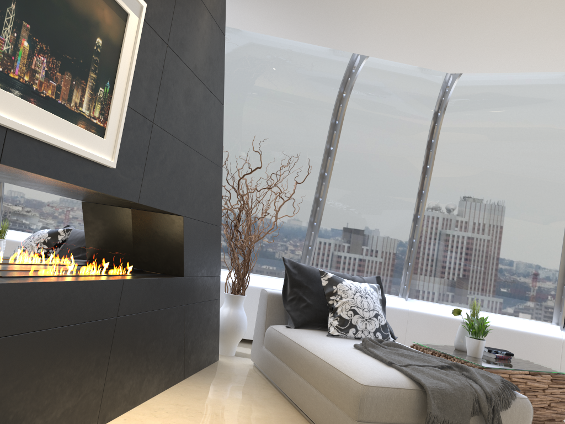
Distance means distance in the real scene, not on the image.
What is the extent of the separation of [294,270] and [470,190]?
2596mm

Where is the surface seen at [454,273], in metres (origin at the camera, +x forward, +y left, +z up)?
(5.83, -2.05, -0.73)

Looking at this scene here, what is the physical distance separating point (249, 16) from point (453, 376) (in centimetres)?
309

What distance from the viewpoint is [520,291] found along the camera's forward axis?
5.54 metres

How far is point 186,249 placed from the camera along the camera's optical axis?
10.8ft

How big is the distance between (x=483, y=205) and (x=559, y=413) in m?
2.34

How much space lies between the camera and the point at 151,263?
3.34 meters

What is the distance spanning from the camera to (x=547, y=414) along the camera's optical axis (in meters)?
3.94

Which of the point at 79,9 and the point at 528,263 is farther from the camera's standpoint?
the point at 528,263

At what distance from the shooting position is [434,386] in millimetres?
2627

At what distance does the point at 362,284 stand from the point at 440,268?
2166mm

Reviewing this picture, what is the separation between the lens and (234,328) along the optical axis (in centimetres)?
455

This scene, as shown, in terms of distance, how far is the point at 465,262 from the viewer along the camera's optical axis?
576cm

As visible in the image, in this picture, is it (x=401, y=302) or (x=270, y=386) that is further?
(x=401, y=302)

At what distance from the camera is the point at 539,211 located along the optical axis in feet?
17.5

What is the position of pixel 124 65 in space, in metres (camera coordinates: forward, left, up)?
(2.24, 0.72, 0.67)

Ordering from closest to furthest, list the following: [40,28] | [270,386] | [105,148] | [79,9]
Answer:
[40,28] → [79,9] → [105,148] → [270,386]

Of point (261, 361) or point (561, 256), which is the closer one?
point (261, 361)

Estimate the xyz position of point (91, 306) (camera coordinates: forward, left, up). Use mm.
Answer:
(2274, 886, -440)

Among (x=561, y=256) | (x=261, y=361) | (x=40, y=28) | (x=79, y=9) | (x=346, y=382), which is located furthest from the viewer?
(x=561, y=256)

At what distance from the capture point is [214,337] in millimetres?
4168

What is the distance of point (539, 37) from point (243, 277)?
10.4 feet

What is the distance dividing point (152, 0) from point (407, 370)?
2449mm
